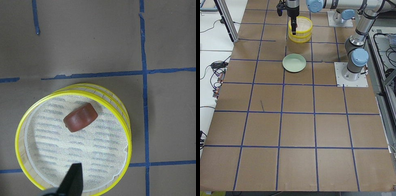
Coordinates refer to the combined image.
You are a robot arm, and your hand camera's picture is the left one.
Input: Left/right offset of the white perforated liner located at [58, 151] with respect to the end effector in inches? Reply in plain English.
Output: 6.0 inches to the left, roughly.
